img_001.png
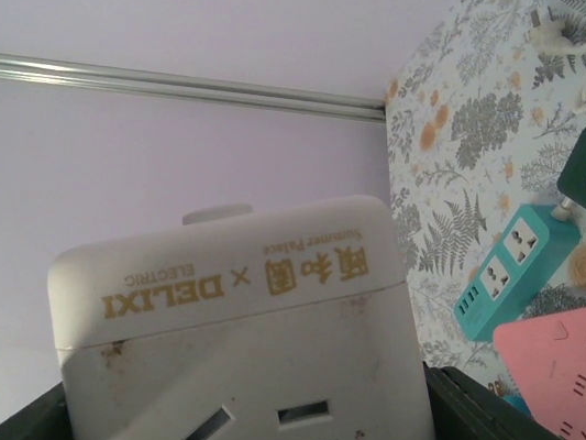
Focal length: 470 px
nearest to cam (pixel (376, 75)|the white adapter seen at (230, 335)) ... the white adapter seen at (230, 335)
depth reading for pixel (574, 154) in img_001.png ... 14.6 in
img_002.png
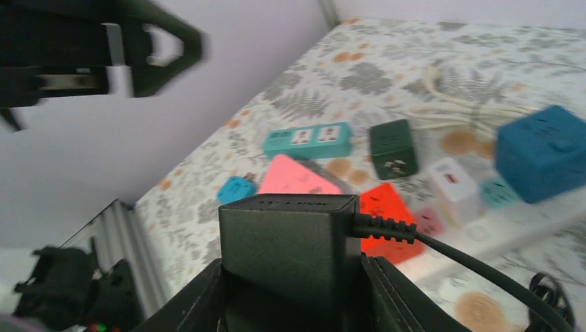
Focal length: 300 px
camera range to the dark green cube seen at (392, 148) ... 14.7 in
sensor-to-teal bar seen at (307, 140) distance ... 19.5 in
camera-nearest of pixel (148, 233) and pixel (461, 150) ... pixel (461, 150)
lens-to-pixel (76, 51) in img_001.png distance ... 28.5 in
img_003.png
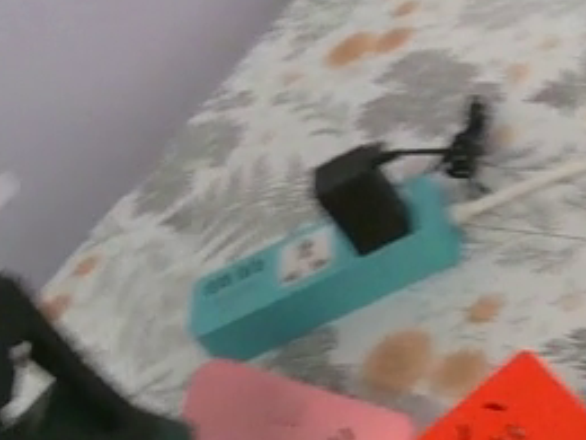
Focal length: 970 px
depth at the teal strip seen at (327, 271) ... 20.8 in
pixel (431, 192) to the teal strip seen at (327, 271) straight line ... 2.8 in
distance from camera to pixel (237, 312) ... 21.7 in
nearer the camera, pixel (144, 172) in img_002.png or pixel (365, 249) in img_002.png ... pixel (365, 249) in img_002.png
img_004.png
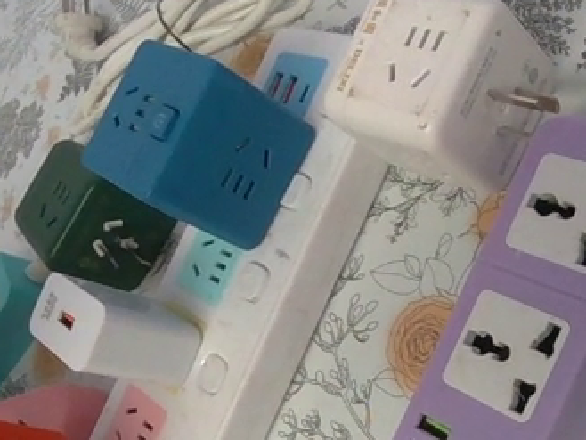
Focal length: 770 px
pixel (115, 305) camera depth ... 12.0 in
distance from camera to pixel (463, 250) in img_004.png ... 11.6 in
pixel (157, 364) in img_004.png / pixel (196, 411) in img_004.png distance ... 1.0 in
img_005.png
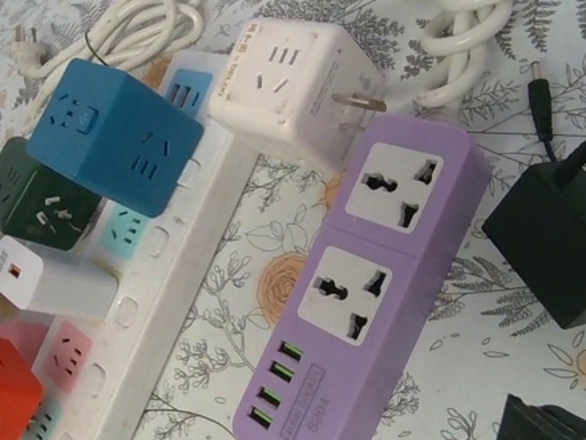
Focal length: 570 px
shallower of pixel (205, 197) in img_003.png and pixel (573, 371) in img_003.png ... pixel (573, 371) in img_003.png
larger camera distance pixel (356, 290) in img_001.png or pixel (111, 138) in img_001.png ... pixel (111, 138) in img_001.png
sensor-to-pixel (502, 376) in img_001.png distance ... 19.9 in
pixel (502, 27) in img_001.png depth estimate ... 21.9 in
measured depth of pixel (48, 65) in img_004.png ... 23.2 in
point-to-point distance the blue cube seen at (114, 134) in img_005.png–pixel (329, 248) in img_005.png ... 4.7 in
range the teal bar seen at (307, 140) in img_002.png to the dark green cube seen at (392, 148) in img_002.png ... 6.3 in
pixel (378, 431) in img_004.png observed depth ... 11.5 in
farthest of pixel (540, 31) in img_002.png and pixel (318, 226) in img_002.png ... pixel (540, 31) in img_002.png
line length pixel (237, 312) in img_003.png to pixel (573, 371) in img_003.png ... 7.8 in
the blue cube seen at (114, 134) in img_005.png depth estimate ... 10.8 in
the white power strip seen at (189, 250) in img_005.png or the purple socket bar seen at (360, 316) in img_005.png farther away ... the white power strip
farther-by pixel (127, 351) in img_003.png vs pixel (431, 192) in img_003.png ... 4.4 in
